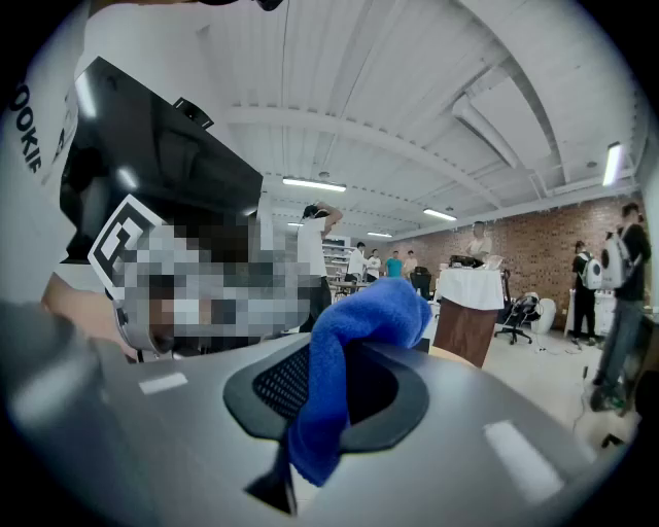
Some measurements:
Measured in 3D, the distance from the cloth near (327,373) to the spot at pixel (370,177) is 3.58m.
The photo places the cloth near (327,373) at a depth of 0.07m.
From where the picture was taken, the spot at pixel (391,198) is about 3.84m away.
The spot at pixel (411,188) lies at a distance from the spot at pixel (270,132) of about 3.14m.
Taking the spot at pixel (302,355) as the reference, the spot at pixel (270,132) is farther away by 1.79m.
